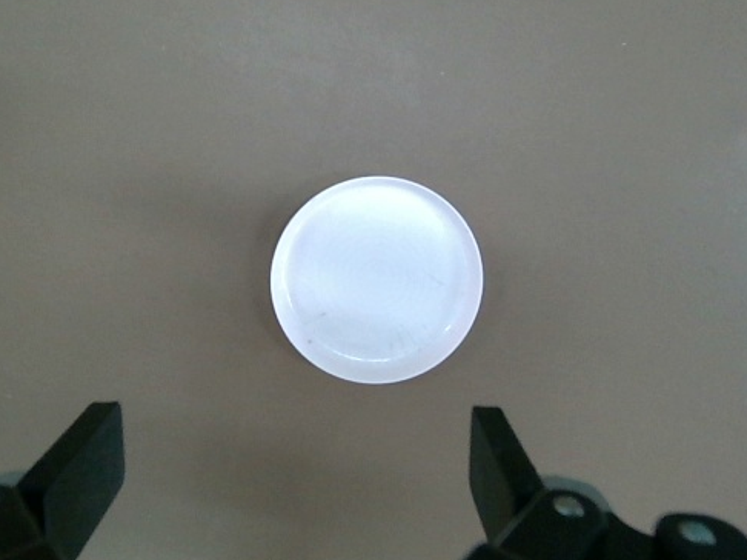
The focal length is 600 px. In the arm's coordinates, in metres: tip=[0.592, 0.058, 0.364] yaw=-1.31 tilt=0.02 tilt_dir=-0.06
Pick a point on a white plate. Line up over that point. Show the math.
White plate: at (377, 262)
Where the gripper would land: (323, 232)
Gap right in the picture ≈ 0.047 m
Gap up in the picture ≈ -0.027 m
Picture right, in the arm's axes = (cos(yaw), sin(yaw)) = (cos(-1.31), sin(-1.31)) = (0.258, -0.966)
Picture up, in the arm's axes = (-sin(yaw), cos(yaw)) = (0.966, 0.258)
Move = gap right * picture right + gap up * picture up = 0.047 * (0.258, -0.966) + (-0.027) * (0.966, 0.258) = (-0.014, -0.052) m
Target = tip + move = (0.592, 0.058) + (-0.014, -0.052) = (0.578, 0.006) m
Distance to move = sqrt((-0.014)^2 + (-0.052)^2) = 0.054 m
Already lined up (within 0.02 m)? 0.054 >= 0.02, so no
